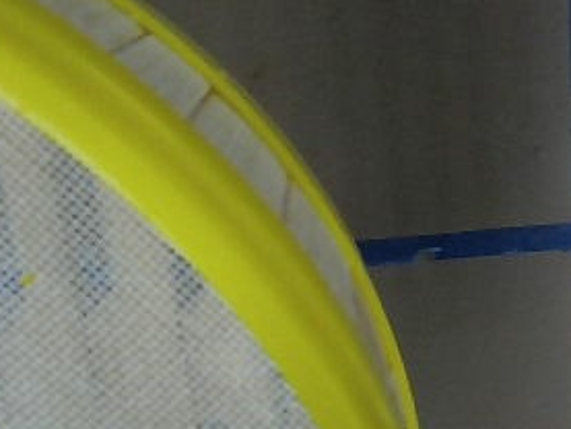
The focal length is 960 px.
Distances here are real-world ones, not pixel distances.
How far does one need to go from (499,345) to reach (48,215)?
0.238 m

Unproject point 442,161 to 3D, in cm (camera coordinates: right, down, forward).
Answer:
(5.5, -1.8, 33.3)

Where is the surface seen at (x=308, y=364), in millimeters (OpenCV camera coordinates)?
(3, 17, 111)

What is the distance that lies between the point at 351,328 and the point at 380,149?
0.718 feet

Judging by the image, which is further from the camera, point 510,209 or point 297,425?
point 510,209

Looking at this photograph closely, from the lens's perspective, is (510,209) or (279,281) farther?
(510,209)

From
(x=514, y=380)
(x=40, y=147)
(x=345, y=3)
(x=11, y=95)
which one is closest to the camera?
(x=11, y=95)

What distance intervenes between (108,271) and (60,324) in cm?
1.3

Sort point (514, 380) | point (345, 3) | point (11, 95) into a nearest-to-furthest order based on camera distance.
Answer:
1. point (11, 95)
2. point (345, 3)
3. point (514, 380)

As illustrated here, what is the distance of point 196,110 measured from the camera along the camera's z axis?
11.7 cm

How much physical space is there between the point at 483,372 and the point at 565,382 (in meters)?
0.032

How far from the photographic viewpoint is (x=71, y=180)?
142 mm

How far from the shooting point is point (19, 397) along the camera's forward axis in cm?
15.9

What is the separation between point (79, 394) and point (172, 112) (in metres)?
0.067

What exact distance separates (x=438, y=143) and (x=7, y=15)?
244 mm

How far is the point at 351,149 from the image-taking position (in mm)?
331

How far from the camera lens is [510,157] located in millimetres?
333

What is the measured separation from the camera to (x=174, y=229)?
106mm

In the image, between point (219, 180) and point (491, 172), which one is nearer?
point (219, 180)

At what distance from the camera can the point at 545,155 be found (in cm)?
33.3

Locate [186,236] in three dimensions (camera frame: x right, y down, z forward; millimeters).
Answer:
(-11, 2, 106)

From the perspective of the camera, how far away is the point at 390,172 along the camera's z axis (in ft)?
1.093

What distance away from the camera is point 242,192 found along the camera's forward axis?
0.110 metres
